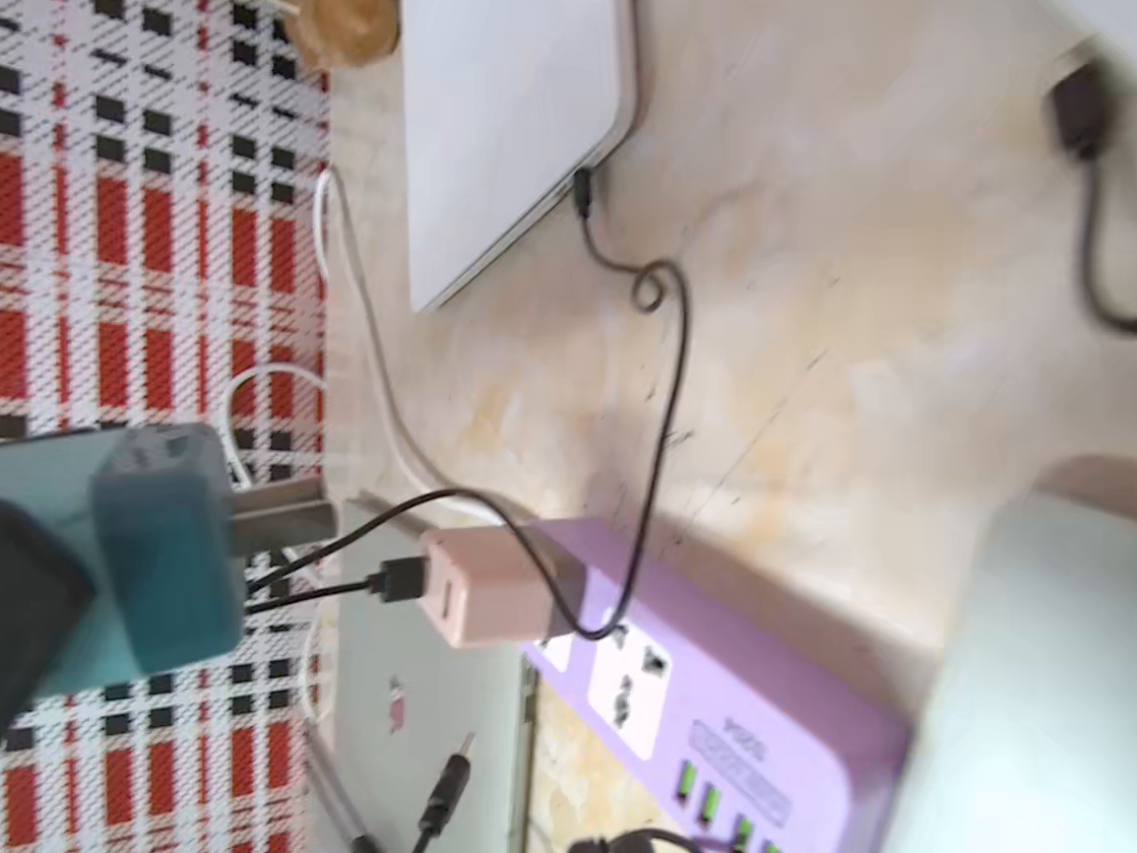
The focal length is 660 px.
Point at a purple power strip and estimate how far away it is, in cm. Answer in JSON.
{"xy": [758, 748], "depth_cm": 16.6}
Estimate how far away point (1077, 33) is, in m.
0.14
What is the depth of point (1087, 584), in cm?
12.4
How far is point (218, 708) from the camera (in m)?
0.68
